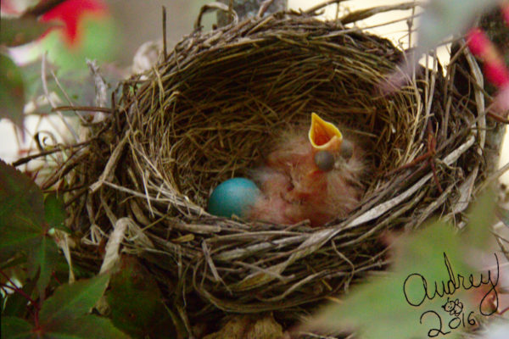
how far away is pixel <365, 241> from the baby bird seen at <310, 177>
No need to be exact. The vector from the baby bird seen at <310, 177> to pixel <365, 241> has a length of 54 millimeters.
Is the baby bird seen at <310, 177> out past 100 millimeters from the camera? Yes
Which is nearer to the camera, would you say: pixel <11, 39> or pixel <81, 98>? Pixel <11, 39> and pixel <81, 98> differ in depth, and the closer of them is pixel <11, 39>.
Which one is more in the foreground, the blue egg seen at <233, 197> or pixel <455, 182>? When the blue egg seen at <233, 197> and pixel <455, 182> are compared by distance to the camera, the closer is pixel <455, 182>.
